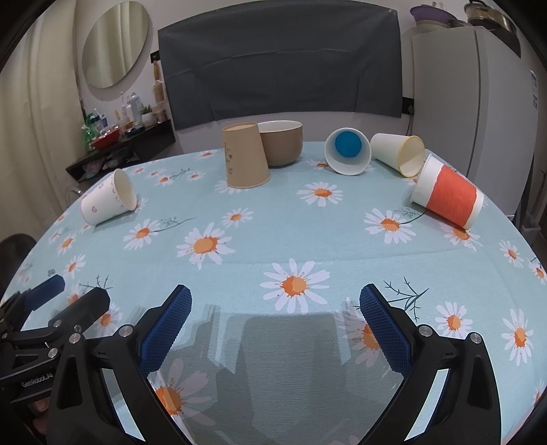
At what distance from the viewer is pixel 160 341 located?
0.07 m

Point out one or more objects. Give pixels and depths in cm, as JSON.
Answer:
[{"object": "orange-banded cup", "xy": [448, 193], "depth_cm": 17.6}, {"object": "brown bowl", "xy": [282, 142], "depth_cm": 30.8}, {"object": "bench", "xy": [274, 240], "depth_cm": 20.8}, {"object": "yellow-rimmed cup", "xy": [398, 154], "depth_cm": 27.5}, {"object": "brown paper cup", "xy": [244, 156], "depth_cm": 27.7}]

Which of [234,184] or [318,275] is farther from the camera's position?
[234,184]

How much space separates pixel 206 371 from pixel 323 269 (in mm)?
123

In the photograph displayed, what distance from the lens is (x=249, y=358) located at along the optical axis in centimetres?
11.9

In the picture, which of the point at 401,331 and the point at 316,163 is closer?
the point at 401,331

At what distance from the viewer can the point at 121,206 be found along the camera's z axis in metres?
0.26

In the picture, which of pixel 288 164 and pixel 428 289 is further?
pixel 288 164

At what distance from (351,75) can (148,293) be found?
3.390 ft

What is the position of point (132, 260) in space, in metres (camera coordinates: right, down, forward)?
(-0.160, 0.037, 0.200)

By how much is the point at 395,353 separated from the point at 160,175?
0.47 meters

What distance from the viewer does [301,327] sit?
0.13m

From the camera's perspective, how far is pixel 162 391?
0.10m

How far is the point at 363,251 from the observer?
18.4 cm

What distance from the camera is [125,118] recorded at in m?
0.85

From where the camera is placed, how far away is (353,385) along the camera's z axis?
0.312ft

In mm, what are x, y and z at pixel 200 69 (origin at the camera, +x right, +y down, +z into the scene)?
(-340, -744, 739)

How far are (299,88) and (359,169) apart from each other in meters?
0.71
